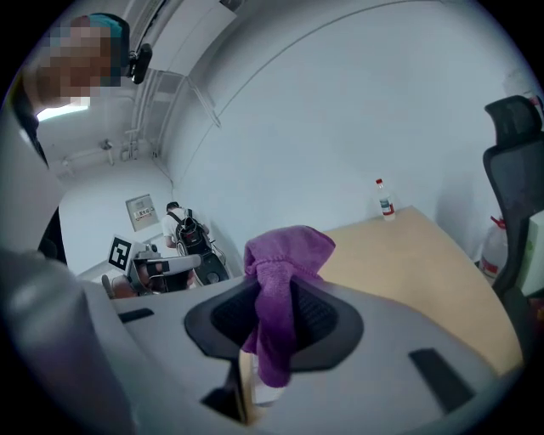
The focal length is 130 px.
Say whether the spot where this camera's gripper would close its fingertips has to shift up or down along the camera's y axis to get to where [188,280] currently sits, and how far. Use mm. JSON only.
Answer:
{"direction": "down", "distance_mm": 90}

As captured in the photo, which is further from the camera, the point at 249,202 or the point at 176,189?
the point at 176,189

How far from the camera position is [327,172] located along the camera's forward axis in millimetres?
802

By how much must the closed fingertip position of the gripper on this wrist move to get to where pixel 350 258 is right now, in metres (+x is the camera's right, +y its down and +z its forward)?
(0.337, 0.149, 0.391)

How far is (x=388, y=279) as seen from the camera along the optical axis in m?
0.297

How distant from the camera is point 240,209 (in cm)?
134.4

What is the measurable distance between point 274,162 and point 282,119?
334mm

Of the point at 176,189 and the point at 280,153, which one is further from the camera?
the point at 176,189

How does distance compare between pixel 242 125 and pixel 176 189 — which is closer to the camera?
pixel 242 125

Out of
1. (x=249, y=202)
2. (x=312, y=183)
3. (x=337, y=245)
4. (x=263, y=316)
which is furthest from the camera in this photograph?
(x=249, y=202)

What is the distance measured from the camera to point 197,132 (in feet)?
4.298

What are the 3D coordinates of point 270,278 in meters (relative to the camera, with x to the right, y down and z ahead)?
(-0.004, 0.048, 0.087)

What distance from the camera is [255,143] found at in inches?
39.07

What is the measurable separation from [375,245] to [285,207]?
28.02 inches

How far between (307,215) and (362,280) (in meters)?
0.660

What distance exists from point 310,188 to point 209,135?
4.185ft

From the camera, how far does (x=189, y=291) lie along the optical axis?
61 mm

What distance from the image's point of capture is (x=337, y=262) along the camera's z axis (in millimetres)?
524

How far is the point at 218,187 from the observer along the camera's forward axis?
55.75 inches

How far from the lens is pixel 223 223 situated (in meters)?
1.606

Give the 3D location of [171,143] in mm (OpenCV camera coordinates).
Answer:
(-1852, -1241, 1722)

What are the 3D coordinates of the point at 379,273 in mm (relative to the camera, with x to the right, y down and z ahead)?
(350, 206, 336)

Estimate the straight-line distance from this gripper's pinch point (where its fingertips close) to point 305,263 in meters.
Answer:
0.035

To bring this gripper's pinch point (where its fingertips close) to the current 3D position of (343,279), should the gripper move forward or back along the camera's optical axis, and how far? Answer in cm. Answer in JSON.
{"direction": "forward", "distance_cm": 29.9}

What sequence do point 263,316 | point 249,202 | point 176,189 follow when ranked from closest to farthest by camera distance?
point 263,316 < point 249,202 < point 176,189

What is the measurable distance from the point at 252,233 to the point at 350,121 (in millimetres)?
1294

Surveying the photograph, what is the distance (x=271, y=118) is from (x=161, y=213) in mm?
2447
